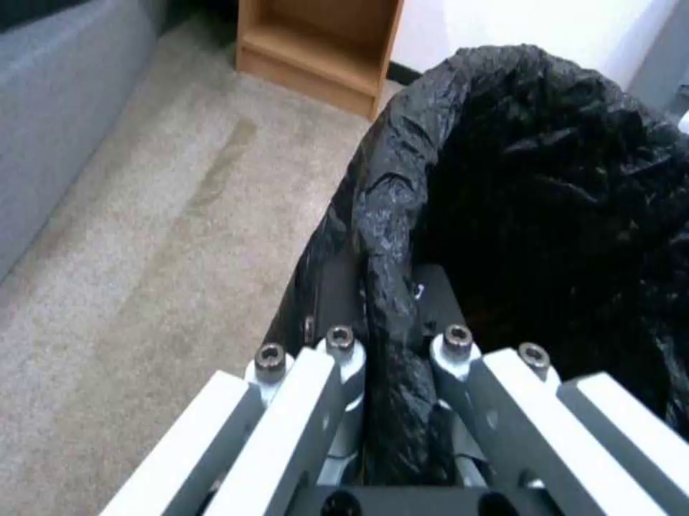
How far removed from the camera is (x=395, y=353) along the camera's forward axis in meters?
0.092

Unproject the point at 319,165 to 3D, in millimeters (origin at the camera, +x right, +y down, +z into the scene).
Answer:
(-61, -151, 768)

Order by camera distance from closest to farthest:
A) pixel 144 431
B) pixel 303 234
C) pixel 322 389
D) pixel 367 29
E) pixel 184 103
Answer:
pixel 322 389 → pixel 144 431 → pixel 303 234 → pixel 184 103 → pixel 367 29

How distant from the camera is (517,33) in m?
1.131

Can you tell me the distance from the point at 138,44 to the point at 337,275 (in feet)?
2.681

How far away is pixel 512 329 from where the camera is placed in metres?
0.254

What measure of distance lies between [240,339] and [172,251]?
156 mm

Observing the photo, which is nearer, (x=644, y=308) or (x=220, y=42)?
(x=644, y=308)

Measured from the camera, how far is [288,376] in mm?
80

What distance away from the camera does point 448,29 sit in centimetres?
114.4

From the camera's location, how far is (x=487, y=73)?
0.159 meters

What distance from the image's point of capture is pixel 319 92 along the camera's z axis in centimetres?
95.8

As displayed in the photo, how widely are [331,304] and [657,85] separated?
4.593 ft

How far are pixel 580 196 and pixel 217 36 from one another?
1087 mm

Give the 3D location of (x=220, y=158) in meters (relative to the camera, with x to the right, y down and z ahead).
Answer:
(-0.246, -0.145, 0.683)

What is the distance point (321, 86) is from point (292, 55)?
0.317ft

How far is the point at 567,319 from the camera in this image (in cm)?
24.3

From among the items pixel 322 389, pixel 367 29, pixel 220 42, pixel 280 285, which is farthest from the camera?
pixel 367 29

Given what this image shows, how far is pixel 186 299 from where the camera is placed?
0.472 m

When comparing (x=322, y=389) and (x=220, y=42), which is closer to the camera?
(x=322, y=389)

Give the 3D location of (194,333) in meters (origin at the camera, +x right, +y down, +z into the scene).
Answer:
(-0.194, 0.074, 0.446)

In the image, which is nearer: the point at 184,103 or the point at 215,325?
the point at 215,325

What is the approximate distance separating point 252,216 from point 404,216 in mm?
528
